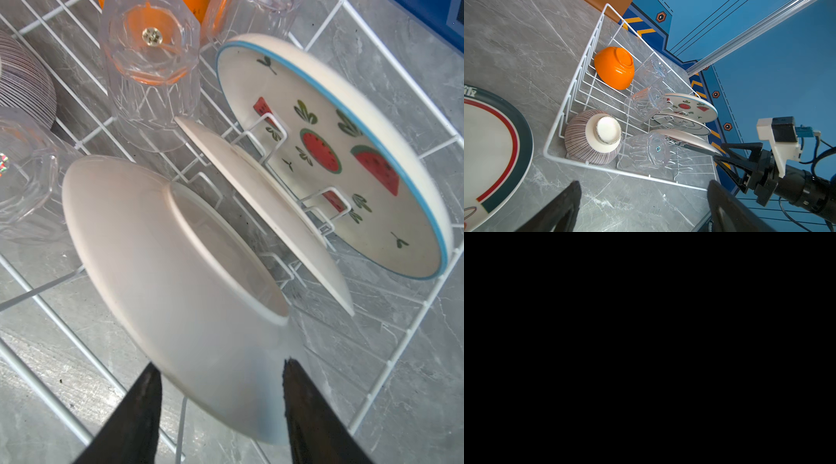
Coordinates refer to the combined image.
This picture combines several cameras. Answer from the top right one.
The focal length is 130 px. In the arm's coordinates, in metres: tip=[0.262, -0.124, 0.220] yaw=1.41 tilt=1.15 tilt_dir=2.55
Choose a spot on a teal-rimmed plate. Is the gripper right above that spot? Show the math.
Teal-rimmed plate: at (494, 140)
Going straight down, the gripper lands at: (561, 191)
Gap right in the picture ≈ -0.107 m
Gap up in the picture ≈ 0.062 m
Picture right, in the arm's axes = (cos(yaw), sin(yaw)) = (cos(1.41), sin(1.41)) = (0.160, 0.987)
Picture up, in the arm's axes = (-sin(yaw), cos(yaw)) = (-0.987, 0.160)
Move = gap right * picture right + gap up * picture up = -0.107 * (0.160, 0.987) + 0.062 * (-0.987, 0.160) = (-0.078, -0.096) m
Goal = tip + move = (0.262, -0.124) + (-0.078, -0.096) = (0.184, -0.220) m
Distance to move = sqrt((-0.078)^2 + (-0.096)^2) = 0.124 m
Lined up (within 0.02 m)? 0.124 >= 0.02, so no
